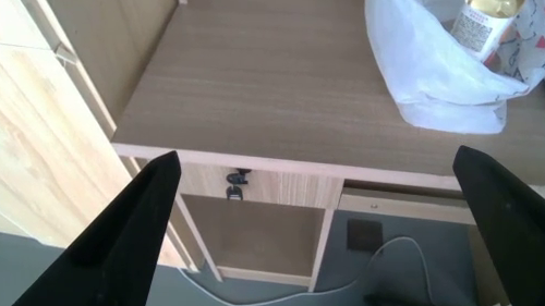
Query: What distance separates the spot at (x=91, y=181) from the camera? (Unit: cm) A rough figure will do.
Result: 67
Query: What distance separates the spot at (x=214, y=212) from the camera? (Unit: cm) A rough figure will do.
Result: 90
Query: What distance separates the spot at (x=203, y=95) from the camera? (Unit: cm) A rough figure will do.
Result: 54
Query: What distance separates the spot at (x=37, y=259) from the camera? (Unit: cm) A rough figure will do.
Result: 115
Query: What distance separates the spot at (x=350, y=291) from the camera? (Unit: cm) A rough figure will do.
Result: 105
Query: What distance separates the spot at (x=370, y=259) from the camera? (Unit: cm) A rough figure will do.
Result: 110
